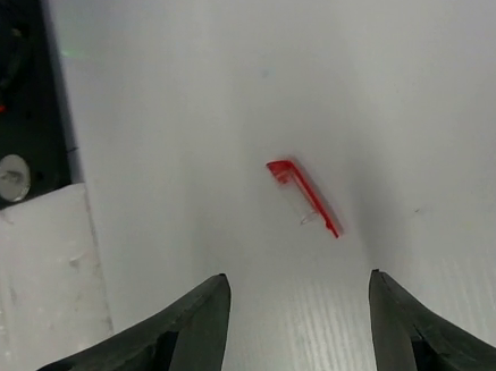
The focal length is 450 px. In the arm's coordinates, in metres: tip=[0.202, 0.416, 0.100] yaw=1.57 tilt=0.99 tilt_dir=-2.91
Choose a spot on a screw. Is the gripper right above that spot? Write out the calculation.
Screw: pixel (13, 178)
Where the gripper would land: (353, 275)
Error right in the image ≈ -0.225 m
Error up in the image ≈ 0.061 m
Image right, in the arm's axes = (cos(yaw), sin(yaw)) = (cos(1.57), sin(1.57)) = (0.001, 1.000)
Image up, in the arm's axes = (-sin(yaw), cos(yaw)) = (-1.000, 0.001)
Move = error right × image right + error up × image up = -0.225 × (0.001, 1.000) + 0.061 × (-1.000, 0.001) = (-0.061, -0.225) m
New position = tip + move = (0.202, 0.416) + (-0.061, -0.225) = (0.141, 0.191) m
Distance to move = √((-0.061)² + (-0.225)²) = 0.233 m
Lined up (within 0.02 m)? 0.233 ≥ 0.02, so no
